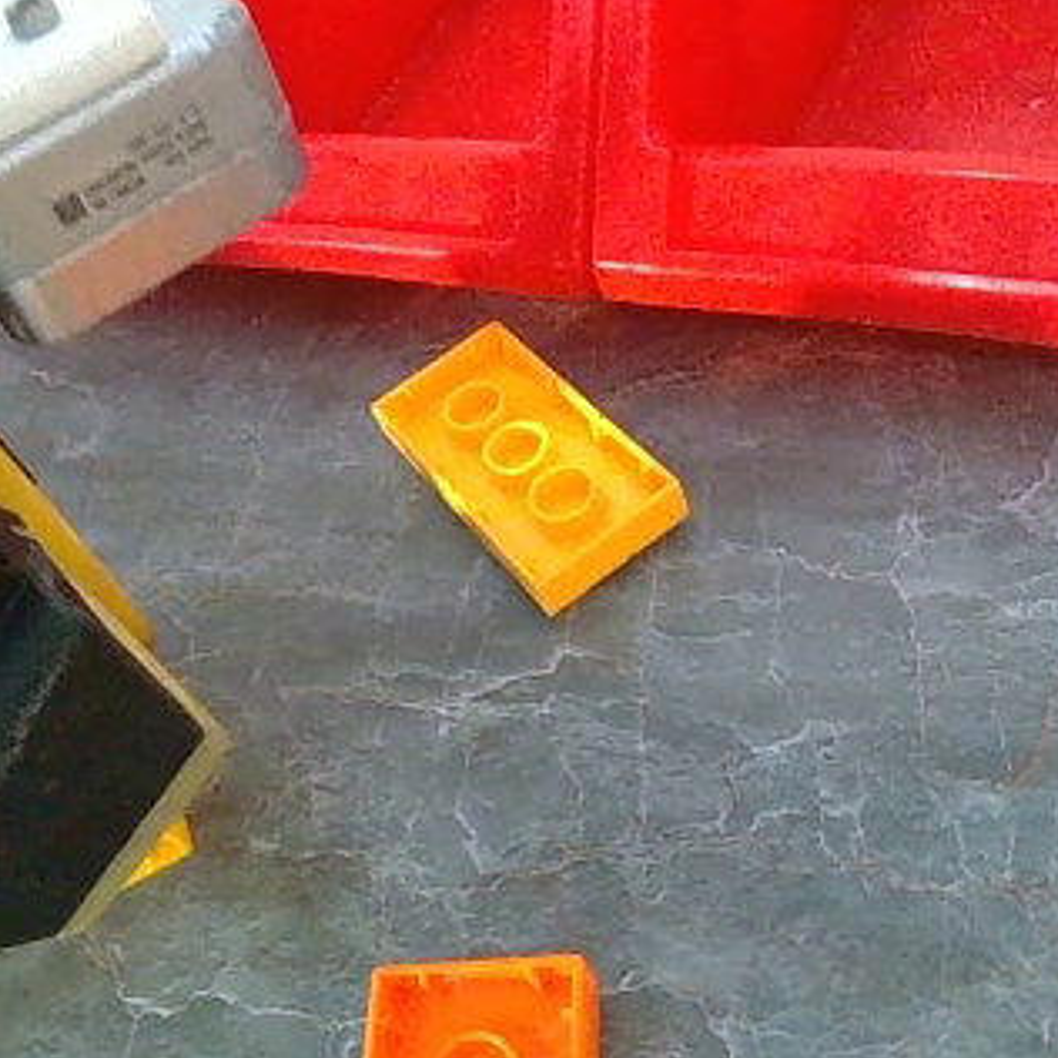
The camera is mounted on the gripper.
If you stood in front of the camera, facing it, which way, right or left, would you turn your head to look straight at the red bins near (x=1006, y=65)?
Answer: left
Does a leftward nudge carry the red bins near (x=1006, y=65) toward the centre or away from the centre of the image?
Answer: toward the centre
